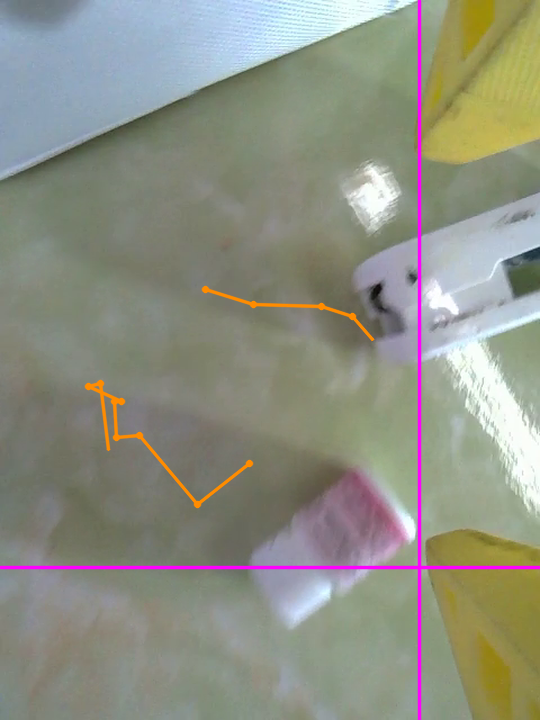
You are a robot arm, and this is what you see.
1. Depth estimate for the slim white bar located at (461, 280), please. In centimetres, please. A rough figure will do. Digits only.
14
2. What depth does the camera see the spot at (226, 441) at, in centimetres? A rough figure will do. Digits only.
16
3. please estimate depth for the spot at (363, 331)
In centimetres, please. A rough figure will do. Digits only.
16
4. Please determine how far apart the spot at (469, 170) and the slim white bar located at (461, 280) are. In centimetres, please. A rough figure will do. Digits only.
6
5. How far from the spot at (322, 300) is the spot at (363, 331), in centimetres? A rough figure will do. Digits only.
2
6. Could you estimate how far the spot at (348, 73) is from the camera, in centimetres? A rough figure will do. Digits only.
16
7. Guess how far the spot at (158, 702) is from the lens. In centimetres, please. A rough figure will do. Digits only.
16
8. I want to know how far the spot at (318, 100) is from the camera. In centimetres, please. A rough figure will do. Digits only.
16
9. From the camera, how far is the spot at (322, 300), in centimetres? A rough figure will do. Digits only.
16
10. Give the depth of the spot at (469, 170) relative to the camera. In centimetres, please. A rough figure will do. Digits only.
17
